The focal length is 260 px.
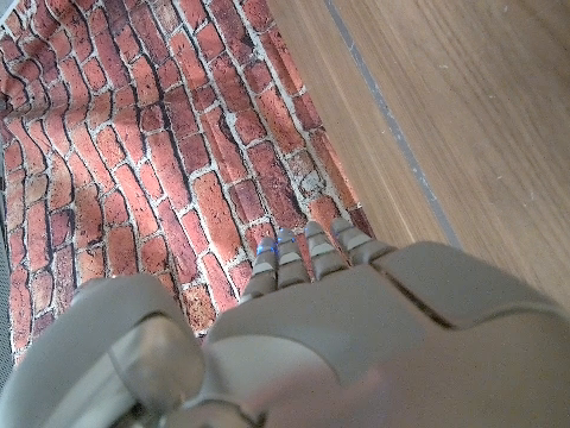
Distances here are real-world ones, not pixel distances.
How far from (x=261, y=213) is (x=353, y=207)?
0.630 ft

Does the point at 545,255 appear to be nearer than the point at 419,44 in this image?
Yes

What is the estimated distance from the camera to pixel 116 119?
0.624m

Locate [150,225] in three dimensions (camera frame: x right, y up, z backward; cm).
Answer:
(-33.6, -2.6, -61.2)

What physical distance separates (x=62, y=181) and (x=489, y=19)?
2.906 feet

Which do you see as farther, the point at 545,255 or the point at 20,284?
the point at 20,284

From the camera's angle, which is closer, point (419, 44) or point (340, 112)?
point (419, 44)

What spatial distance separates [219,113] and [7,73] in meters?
0.763

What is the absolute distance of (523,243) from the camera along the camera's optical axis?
217mm

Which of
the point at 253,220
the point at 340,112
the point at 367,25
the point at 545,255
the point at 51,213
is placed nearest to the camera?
the point at 545,255

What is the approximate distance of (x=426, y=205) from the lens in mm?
322

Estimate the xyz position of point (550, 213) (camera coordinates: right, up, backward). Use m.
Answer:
(0.160, 0.000, -0.187)

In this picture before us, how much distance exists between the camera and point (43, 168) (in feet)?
2.236

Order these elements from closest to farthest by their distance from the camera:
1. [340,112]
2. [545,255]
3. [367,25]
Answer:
[545,255] < [367,25] < [340,112]

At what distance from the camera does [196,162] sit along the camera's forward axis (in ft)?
1.872

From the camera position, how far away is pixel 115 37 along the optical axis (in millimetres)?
724

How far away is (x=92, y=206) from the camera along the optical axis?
62.5cm

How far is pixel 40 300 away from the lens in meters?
0.530

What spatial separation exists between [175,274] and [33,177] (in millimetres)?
533

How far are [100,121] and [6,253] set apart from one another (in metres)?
1.117

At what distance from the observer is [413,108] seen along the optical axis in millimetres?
271

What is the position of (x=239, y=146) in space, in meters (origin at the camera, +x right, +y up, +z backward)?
(-0.106, 0.137, -0.584)

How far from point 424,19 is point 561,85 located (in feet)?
0.335
